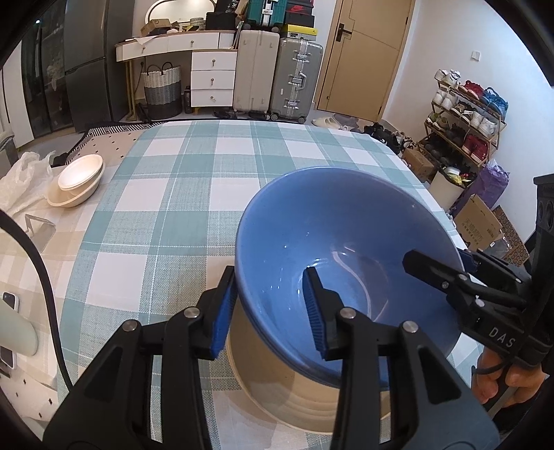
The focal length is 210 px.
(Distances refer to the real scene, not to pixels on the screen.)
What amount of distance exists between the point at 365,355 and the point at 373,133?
2.528 metres

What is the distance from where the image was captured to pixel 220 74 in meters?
1.625

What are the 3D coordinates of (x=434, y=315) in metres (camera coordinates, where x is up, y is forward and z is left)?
(-0.089, 0.134, -0.146)

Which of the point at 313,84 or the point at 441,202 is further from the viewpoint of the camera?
the point at 313,84

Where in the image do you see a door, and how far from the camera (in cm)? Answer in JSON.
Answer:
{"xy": [364, 51], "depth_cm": 196.5}

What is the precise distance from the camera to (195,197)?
35.8 cm

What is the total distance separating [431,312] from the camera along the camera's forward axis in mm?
139

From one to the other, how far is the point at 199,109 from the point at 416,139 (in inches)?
104.34

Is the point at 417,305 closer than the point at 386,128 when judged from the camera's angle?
Yes

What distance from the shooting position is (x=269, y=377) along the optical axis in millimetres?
167

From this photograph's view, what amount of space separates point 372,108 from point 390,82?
1.750 feet

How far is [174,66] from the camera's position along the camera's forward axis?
64.36 inches

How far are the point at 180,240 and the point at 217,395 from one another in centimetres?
22.0

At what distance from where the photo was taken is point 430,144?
172.6cm

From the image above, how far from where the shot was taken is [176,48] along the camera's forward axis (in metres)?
1.311

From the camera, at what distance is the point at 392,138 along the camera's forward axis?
79.35 inches

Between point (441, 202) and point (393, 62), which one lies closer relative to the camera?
point (441, 202)

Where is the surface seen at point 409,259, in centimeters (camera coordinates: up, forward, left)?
(-4.3, 17.7, -13.7)
